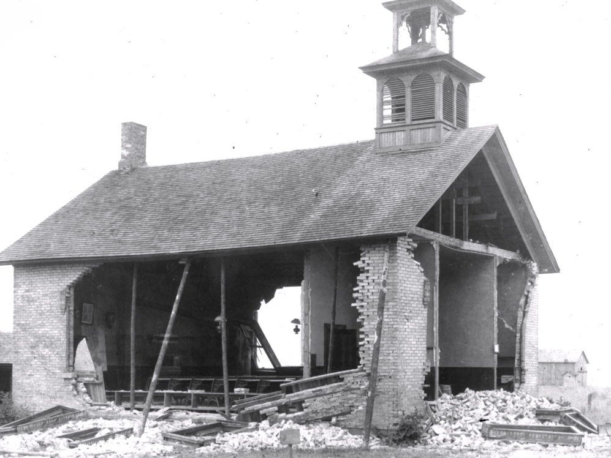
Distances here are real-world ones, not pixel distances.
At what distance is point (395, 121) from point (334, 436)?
30.2 ft

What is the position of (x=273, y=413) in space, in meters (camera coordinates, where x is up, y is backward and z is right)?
(-4.03, -20.56, -0.69)

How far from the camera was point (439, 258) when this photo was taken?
24.8 meters

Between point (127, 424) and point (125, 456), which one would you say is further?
point (127, 424)

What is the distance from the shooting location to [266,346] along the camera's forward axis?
31.1 m

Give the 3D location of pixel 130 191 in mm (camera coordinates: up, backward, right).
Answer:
(1145, -28660, -5307)

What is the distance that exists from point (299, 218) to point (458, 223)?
5.20 meters

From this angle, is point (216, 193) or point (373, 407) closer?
point (373, 407)

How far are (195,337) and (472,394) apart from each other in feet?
36.8

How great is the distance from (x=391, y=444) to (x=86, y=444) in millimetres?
6585

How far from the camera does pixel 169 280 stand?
29522 mm

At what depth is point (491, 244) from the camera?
25.4 m

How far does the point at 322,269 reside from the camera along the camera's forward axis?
962 inches

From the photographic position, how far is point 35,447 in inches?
787

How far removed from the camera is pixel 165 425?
22.3m

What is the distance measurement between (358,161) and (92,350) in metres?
9.29

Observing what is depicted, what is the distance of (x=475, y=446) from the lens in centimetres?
1882

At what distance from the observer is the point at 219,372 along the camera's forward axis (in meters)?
30.6

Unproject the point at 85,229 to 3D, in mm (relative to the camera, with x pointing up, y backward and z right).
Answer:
(-9, -26611, -6208)

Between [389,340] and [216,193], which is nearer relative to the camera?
[389,340]

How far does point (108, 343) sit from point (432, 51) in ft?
41.0
